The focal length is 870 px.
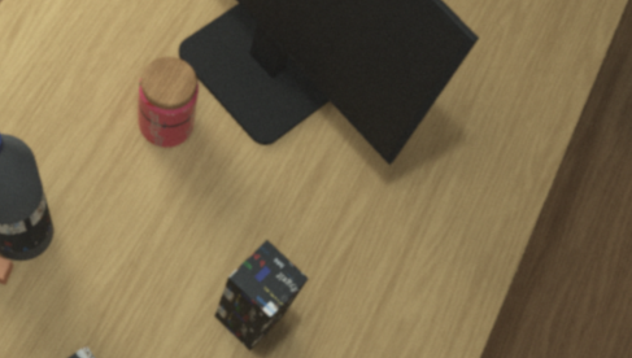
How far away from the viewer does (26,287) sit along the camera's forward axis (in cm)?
118.0

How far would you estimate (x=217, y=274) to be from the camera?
4.073ft

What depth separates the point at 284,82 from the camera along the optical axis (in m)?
1.371

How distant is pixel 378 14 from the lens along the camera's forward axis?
1.035 m

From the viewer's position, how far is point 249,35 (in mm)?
1391

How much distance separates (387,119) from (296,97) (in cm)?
24.5

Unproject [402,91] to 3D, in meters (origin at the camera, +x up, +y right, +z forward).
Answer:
(0.107, 0.106, 1.091)

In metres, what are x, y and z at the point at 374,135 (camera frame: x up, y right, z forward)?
(0.059, 0.080, 1.210)

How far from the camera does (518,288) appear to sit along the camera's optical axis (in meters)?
2.235

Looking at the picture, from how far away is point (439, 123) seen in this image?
1407mm

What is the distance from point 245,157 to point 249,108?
0.261 ft

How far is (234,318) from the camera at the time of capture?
3.758 ft

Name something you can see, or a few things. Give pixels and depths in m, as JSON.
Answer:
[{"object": "bottle", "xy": [8, 193], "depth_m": 0.980}, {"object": "monitor", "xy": [322, 22], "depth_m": 1.138}]

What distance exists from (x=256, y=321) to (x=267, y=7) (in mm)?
441
